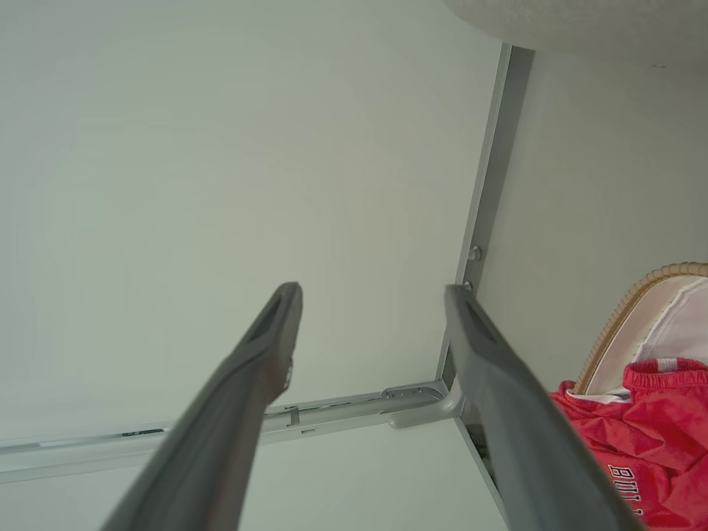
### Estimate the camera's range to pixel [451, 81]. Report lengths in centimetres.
Approximately 59.5 centimetres.

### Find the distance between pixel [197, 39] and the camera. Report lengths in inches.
Looks like 20.4 inches.

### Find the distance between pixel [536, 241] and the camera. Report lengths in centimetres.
Roughly 64.9 centimetres.

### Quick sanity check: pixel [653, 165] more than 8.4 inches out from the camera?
yep

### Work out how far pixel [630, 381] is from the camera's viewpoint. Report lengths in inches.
I'd estimate 13.6 inches.

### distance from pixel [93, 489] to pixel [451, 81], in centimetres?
Estimated: 102.5 centimetres.

